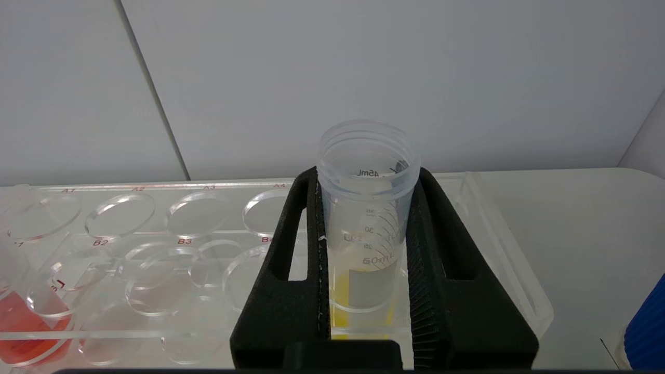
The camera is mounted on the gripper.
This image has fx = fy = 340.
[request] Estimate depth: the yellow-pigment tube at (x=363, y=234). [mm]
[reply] Approximately 128 millimeters.
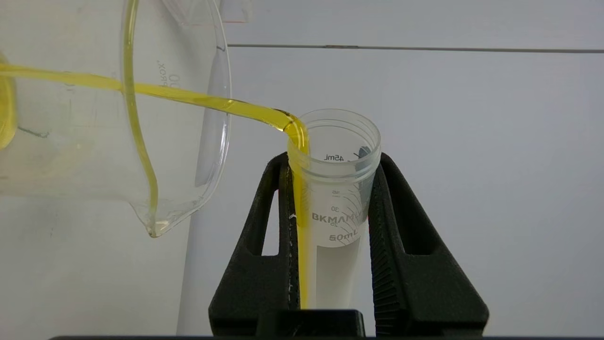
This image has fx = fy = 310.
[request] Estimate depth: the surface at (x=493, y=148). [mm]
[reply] Approximately 374 millimeters.
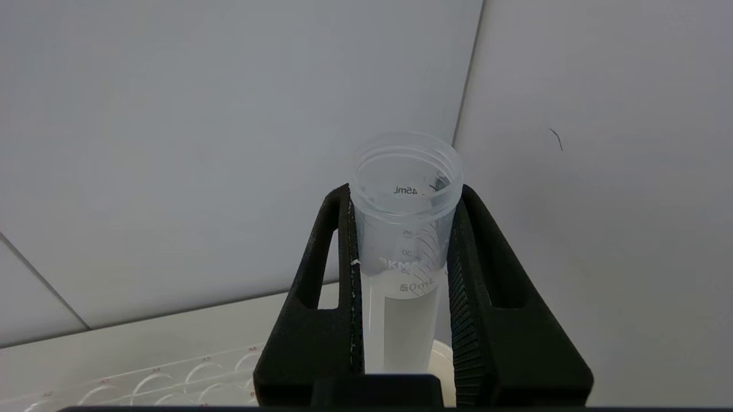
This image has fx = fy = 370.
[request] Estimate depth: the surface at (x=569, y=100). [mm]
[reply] Approximately 225 millimeters.
